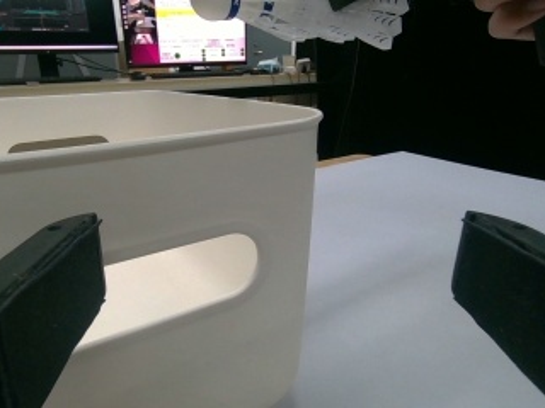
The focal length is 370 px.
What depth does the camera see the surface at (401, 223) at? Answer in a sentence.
The camera sees the surface at (401, 223) at a depth of 420 millimeters.
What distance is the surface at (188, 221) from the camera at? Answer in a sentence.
As far as I can tell, the surface at (188, 221) is 120 millimeters from the camera.
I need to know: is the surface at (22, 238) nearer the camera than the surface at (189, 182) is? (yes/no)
Yes.
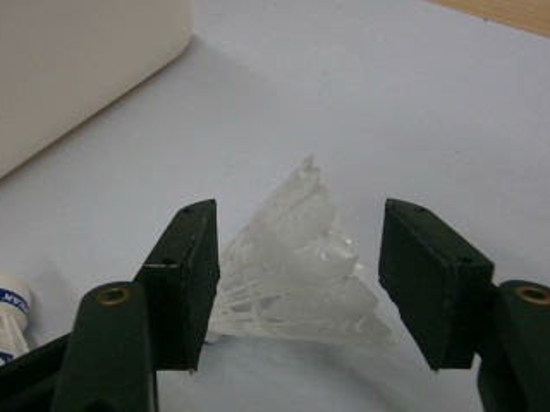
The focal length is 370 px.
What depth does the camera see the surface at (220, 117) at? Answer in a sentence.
The camera sees the surface at (220, 117) at a depth of 206 millimeters.
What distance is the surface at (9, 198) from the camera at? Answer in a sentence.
As far as I can tell, the surface at (9, 198) is 188 millimeters from the camera.
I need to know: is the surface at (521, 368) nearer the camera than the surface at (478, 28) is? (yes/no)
Yes.
